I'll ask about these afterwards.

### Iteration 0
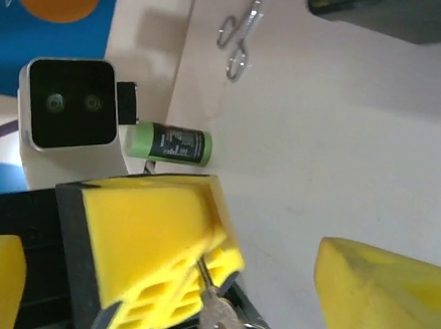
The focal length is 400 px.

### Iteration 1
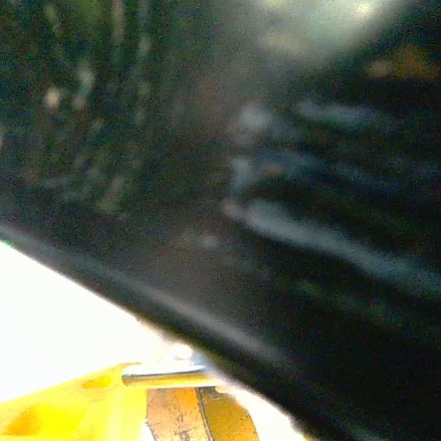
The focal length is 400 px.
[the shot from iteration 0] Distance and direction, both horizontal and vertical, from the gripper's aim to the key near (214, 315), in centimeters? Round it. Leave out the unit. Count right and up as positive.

(1, -2)

